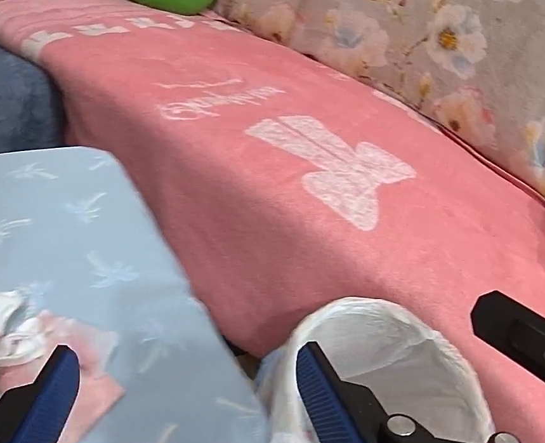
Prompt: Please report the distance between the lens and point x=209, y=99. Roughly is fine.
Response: approx. 572 mm

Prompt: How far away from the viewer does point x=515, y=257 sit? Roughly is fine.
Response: approx. 572 mm

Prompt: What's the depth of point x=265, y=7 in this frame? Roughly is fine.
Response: approx. 1043 mm

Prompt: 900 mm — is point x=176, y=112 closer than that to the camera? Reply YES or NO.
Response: YES

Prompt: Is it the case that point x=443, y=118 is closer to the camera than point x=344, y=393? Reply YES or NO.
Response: NO

